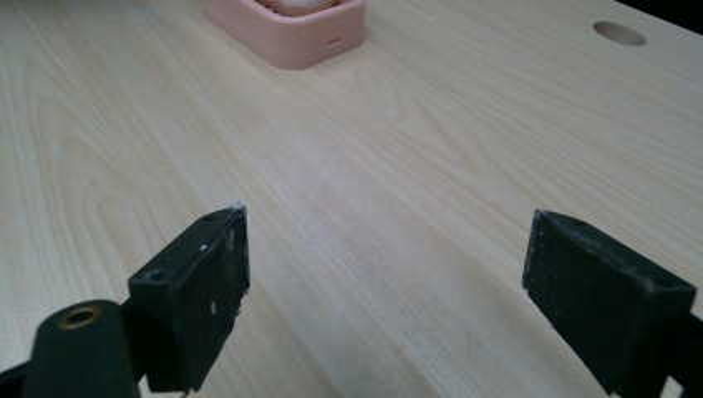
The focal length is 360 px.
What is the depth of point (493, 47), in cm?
29.7
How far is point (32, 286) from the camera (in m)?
0.138
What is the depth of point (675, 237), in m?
0.184
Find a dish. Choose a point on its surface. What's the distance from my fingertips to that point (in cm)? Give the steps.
Where the fingertips would meet: at (379, 219), depth ~ 11.2 cm
Dish: at (290, 32), depth ~ 23.2 cm
Forward = object depth - fingertip depth = 23.2 - 11.2 = 12.0 cm
Right of the fingertips ~ -4.8 cm
Down from the fingertips ~ -11.4 cm
Total distance = sqrt(forward**2 + right**2 + down**2) = sqrt(12.0**2 + (-4.8)**2 + (-11.4)**2) = 17.2 cm
